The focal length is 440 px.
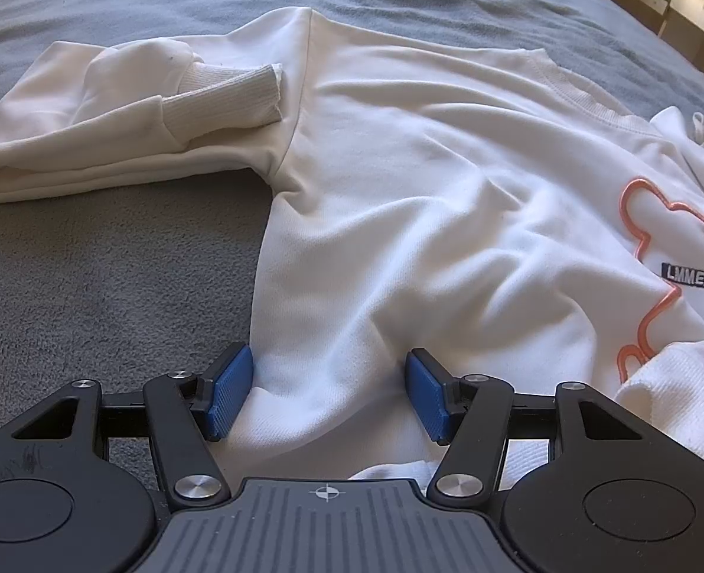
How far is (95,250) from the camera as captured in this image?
0.172 metres

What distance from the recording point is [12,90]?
201 mm

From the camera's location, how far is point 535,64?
322 millimetres

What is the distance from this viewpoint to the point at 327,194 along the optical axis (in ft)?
0.677

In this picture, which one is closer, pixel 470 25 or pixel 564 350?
pixel 564 350

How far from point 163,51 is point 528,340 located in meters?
0.242

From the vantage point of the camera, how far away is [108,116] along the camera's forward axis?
177mm

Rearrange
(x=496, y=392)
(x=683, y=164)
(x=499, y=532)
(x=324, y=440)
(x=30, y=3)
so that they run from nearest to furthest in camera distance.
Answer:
(x=499, y=532)
(x=496, y=392)
(x=324, y=440)
(x=683, y=164)
(x=30, y=3)

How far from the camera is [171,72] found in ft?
0.692

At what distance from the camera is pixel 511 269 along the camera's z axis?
0.585 feet

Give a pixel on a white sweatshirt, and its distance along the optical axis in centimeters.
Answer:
(446, 173), 22.8 centimeters

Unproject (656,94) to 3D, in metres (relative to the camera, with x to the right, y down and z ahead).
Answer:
(0.382, -0.227, 0.413)

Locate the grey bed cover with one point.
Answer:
[62,291]

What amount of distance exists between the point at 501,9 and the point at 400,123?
369 mm

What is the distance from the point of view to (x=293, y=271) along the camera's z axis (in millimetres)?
163

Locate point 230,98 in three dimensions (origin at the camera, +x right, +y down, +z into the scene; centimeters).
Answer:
(-5.8, -8.9, 19.2)

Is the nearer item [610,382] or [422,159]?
[610,382]

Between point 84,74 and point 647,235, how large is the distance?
0.370 meters

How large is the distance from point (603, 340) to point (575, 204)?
10.3cm
